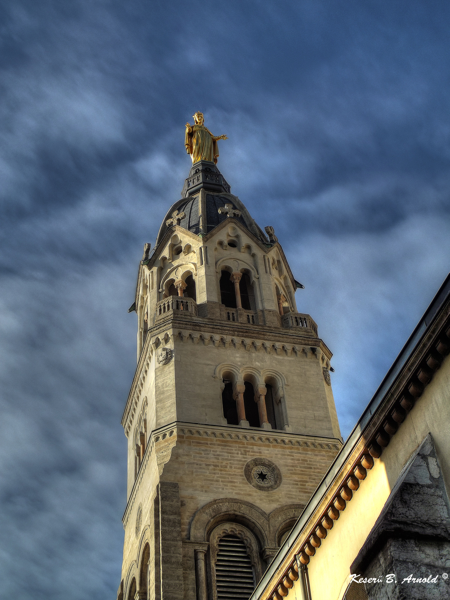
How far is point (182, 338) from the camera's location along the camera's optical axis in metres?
37.8

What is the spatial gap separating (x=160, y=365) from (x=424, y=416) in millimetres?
21733

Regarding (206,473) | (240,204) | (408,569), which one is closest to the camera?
(408,569)

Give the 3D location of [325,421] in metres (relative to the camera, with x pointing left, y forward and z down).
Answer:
(-4.32, 36.72, 5.20)

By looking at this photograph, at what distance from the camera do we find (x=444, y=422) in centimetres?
1557

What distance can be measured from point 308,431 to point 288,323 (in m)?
6.42

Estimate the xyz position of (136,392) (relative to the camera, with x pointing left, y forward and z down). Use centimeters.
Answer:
(419, 4059, 440)

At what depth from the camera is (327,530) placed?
19.5 meters

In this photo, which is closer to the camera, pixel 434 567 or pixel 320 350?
pixel 434 567

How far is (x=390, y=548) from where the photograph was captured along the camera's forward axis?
46.3ft

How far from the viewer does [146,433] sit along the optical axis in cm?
3706

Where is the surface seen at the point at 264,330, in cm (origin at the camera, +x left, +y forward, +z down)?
(-181, 3922, 138)

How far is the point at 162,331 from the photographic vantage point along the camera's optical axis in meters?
38.2

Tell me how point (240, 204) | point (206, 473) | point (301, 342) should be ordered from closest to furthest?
point (206, 473) < point (301, 342) < point (240, 204)

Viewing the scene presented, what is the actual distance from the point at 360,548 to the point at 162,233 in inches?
1231

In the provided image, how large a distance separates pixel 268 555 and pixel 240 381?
27.8 ft

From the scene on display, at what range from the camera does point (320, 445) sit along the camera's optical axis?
3538 cm

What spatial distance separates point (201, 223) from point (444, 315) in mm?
29970

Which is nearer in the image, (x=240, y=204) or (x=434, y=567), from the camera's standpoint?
(x=434, y=567)

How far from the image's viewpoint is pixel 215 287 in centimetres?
4128

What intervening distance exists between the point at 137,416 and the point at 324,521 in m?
21.6

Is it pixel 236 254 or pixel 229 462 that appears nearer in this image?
pixel 229 462

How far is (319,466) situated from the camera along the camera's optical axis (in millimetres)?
34656
